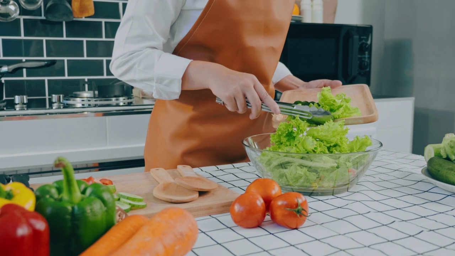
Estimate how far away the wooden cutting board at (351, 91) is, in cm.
139.0
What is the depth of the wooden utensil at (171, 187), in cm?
83.2
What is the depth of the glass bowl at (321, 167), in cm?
86.4
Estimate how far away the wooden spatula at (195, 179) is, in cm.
86.0
